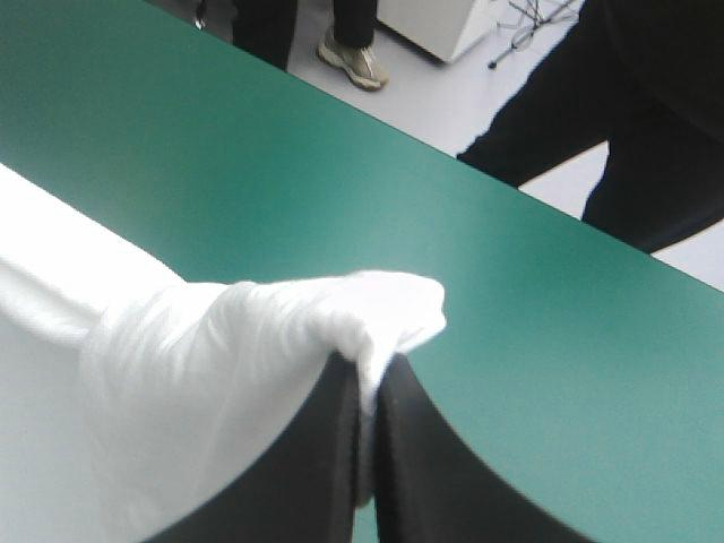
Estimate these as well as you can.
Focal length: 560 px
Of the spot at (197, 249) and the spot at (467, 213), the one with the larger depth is the spot at (467, 213).
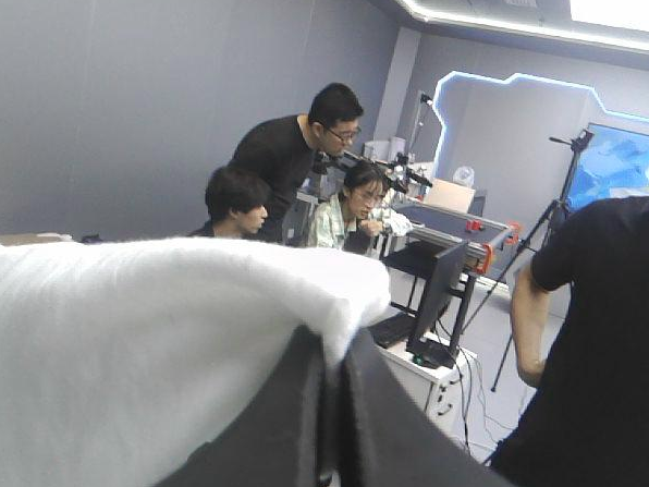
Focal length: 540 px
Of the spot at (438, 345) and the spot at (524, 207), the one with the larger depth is the spot at (524, 207).
